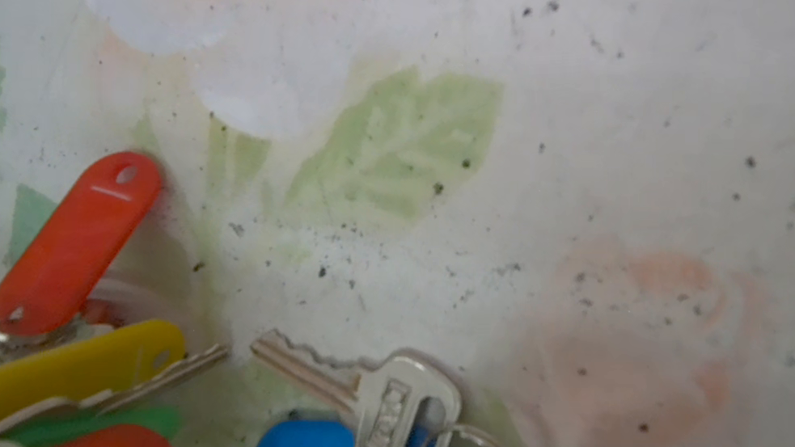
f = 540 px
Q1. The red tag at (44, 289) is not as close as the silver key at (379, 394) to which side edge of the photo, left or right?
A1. right

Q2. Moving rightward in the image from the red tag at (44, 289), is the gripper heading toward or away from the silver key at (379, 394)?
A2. toward

